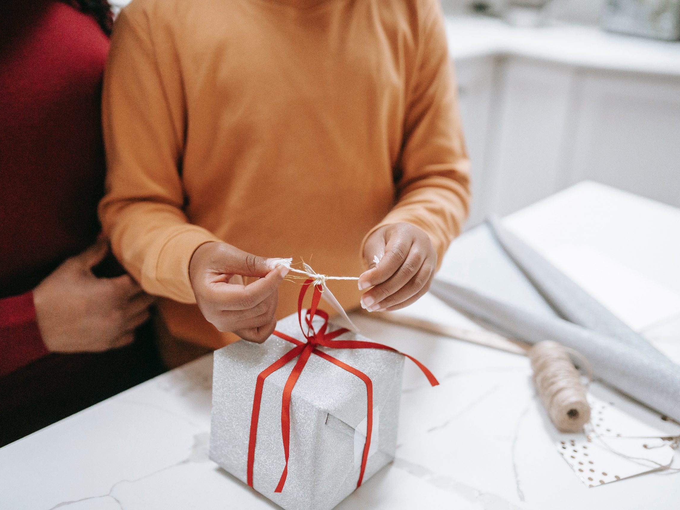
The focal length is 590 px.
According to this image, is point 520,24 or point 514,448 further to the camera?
point 520,24

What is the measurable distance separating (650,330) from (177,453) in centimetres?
69

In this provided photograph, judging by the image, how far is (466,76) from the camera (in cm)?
215

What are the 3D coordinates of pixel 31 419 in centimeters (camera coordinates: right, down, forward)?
(-46, 24, 87)

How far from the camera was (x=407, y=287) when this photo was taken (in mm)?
653

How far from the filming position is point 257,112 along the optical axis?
76 centimetres

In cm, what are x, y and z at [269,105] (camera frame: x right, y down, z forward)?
(-9, -20, 77)

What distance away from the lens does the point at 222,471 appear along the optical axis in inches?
24.4

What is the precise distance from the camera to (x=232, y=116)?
0.76 meters

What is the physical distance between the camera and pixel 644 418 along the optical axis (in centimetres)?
72

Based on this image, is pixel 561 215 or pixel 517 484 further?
pixel 561 215

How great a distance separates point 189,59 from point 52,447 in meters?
0.48

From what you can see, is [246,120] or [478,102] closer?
[246,120]

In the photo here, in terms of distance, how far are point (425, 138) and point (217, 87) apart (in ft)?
1.08

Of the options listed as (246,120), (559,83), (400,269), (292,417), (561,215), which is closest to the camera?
(292,417)

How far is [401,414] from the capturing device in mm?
715

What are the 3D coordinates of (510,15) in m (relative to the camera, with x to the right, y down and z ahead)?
(0.73, -1.02, 2.49)

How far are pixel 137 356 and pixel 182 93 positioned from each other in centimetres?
46

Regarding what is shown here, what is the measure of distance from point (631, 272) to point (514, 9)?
1.83 metres

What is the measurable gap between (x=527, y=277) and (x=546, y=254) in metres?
0.11

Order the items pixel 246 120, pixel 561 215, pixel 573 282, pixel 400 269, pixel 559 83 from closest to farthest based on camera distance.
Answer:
1. pixel 400 269
2. pixel 246 120
3. pixel 573 282
4. pixel 561 215
5. pixel 559 83

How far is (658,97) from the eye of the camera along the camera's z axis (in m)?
1.94

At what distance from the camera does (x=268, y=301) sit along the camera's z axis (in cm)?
58
